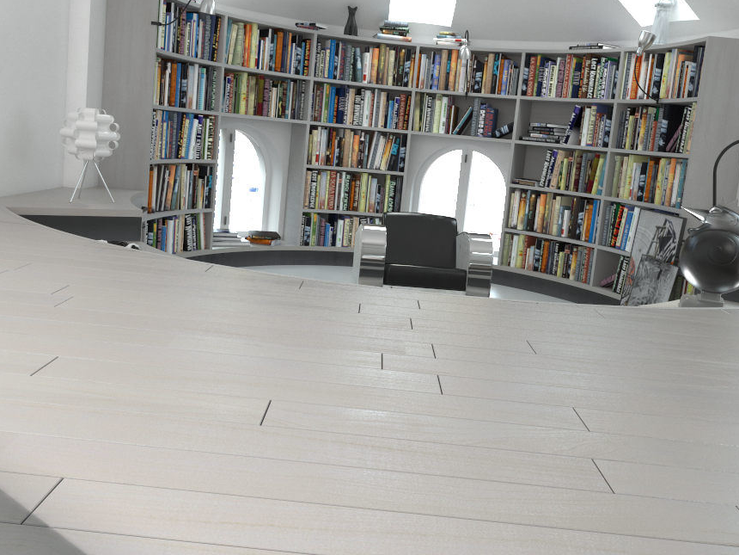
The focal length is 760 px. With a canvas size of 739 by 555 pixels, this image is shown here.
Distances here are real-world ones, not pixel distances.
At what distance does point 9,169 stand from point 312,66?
3025mm

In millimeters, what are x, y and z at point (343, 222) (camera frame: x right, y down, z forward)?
(-239, -503, 6931)

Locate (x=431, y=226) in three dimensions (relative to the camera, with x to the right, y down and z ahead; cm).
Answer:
(42, -35, 517)

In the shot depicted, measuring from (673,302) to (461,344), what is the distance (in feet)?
7.44

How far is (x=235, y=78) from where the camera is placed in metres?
6.16

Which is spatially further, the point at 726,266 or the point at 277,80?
the point at 277,80

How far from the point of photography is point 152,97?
5079 millimetres

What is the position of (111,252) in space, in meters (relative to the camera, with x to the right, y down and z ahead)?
(-0.96, -0.09, 2.82)

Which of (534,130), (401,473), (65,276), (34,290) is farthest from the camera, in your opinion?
(534,130)

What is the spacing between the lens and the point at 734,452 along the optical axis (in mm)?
1456

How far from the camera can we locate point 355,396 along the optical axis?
5.09 ft

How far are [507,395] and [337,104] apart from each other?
5449 millimetres

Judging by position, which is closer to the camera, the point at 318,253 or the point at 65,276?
the point at 65,276

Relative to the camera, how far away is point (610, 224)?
6.05 m

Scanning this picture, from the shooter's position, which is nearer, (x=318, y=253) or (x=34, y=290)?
(x=34, y=290)

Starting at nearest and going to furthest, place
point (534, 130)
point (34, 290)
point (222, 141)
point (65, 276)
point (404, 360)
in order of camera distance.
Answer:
1. point (404, 360)
2. point (34, 290)
3. point (65, 276)
4. point (534, 130)
5. point (222, 141)

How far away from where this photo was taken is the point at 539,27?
654cm

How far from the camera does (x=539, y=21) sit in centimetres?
647

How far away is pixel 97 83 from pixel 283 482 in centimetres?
448

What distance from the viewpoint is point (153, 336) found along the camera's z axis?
1.82 meters

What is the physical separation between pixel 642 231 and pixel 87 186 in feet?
12.9

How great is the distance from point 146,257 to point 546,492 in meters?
1.97

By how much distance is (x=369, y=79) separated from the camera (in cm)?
674
